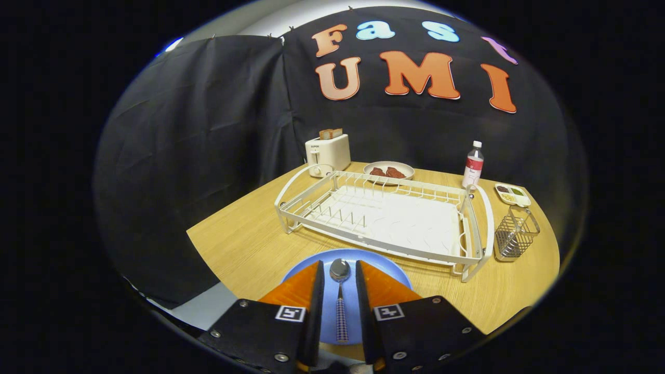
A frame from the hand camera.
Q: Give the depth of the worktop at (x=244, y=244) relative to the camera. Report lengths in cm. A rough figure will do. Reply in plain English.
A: Along the camera's viewing axis, the worktop at (x=244, y=244) is 34 centimeters out.
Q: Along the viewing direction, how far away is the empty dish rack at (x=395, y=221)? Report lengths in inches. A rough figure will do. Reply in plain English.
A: The distance from the camera to the empty dish rack at (x=395, y=221) is 14 inches.
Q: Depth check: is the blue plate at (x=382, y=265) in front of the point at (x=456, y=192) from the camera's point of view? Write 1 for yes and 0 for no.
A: 1
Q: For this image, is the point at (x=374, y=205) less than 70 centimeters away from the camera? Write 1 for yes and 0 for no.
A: 1
